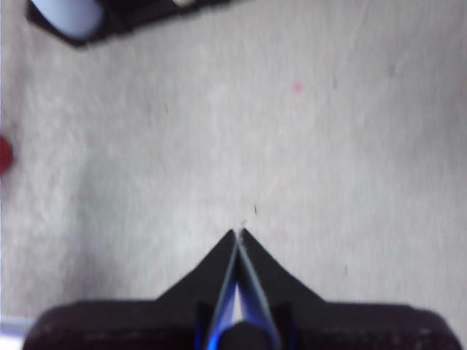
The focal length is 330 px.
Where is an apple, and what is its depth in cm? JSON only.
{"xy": [4, 154], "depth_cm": 47.3}
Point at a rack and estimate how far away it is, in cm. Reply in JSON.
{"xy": [139, 17], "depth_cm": 41.1}
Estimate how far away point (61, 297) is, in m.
0.422
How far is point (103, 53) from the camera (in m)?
0.449
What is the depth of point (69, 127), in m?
0.455
